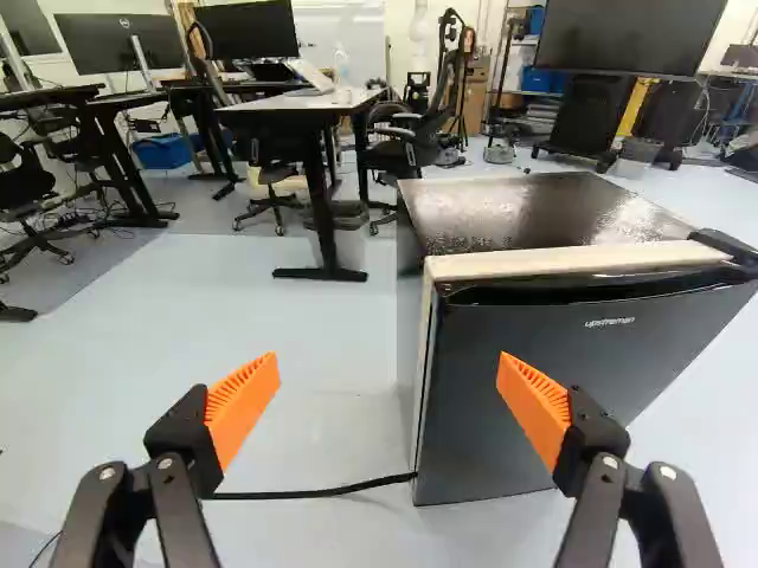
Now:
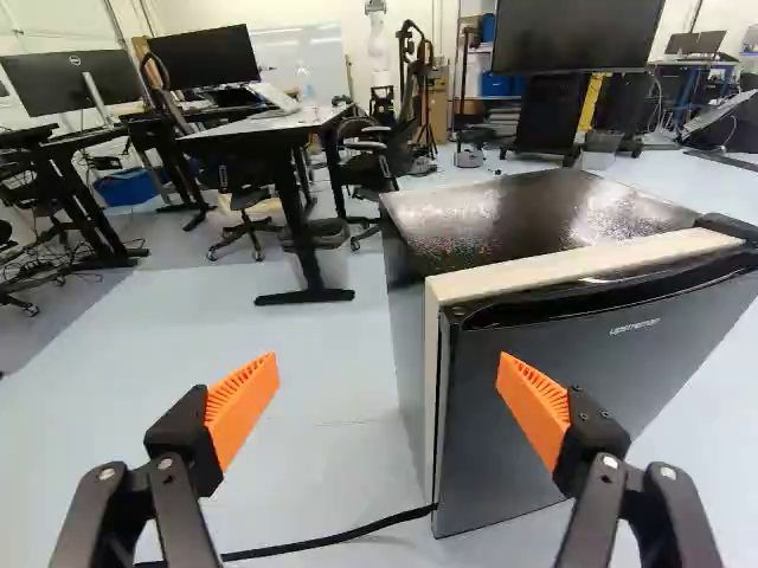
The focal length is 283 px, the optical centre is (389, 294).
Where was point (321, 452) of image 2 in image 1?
[319, 417]
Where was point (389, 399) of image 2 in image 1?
[387, 377]
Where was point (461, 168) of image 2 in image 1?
[490, 163]
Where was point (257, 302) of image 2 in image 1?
[275, 274]
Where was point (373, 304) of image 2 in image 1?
[383, 288]
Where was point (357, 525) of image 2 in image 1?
[344, 484]
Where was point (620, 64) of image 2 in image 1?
[668, 71]
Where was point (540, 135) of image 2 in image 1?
[576, 137]
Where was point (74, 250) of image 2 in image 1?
[109, 206]
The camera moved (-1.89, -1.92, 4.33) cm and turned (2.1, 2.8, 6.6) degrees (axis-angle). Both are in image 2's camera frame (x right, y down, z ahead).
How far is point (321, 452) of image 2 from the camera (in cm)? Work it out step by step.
In image 1: (319, 417)
Lens distortion: small
Corrected for the turn = (319, 417) rotated by (-2.1, -2.8, -6.6) degrees = (319, 439)
Disparity in y = 439 − 452 = -13 px
Pixels from centre = 439 − 294 = 145 px
Depth = (focal length × move down − pixels from centre × move ahead) ÷ disparity = (283 × (-1.92) − 145 × 4.33) ÷ (-13) = (-543.36 − 627.85) ÷ (-13) = -1171.21 ÷ (-13) = 90.1 cm
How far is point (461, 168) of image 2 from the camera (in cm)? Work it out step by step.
In image 1: (490, 163)
Lens distortion: small
Corrected for the turn = (490, 163) rotated by (-2.1, -2.8, -6.6) degrees = (459, 168)
Disparity in x = 459 − 461 = -2 px, too small to triangulate
Depth ≈ 365.6 cm
